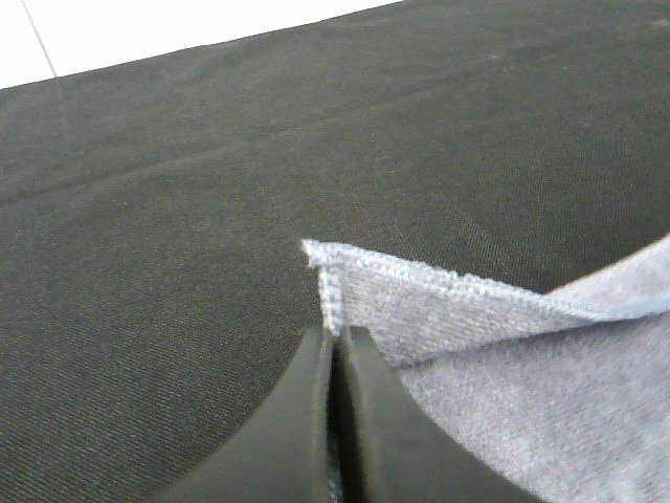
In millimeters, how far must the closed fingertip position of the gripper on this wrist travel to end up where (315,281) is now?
205

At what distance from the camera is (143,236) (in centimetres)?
37.3

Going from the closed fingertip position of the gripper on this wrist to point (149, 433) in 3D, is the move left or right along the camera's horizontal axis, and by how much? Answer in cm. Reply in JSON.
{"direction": "left", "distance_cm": 8.9}

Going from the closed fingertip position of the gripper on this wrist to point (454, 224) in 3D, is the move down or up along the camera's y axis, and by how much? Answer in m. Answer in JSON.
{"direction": "up", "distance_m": 0.034}

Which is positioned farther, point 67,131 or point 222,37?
point 222,37

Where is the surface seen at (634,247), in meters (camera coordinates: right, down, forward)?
(0.186, 0.012, 0.322)

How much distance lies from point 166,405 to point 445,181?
24.7 centimetres

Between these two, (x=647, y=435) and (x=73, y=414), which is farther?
(x=73, y=414)

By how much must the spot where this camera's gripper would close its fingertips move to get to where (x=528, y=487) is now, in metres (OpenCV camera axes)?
(0.078, 0.072, 0.089)

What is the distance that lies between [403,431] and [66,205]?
404mm

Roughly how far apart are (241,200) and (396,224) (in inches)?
4.80

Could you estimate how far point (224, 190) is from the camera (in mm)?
409

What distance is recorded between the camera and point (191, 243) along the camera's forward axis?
0.36 meters

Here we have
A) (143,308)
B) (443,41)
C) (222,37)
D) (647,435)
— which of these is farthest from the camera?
(222,37)

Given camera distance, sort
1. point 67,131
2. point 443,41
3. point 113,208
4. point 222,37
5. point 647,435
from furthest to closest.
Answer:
point 222,37
point 443,41
point 67,131
point 113,208
point 647,435

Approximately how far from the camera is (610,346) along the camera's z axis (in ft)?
0.80

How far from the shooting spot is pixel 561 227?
34.2cm

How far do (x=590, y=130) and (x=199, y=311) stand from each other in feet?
1.12

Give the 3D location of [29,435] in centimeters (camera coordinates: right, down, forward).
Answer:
(-15.0, 10.2, 25.8)

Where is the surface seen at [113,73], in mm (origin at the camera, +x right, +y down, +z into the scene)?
(-259, -183, 616)

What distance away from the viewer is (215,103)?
0.53 metres

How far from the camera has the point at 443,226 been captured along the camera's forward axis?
1.157 feet

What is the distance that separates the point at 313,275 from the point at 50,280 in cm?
17.5

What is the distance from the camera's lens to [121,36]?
0.67 meters

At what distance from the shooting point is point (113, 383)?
0.28 meters

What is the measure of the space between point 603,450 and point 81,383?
0.26m

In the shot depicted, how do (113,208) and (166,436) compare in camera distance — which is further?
(113,208)
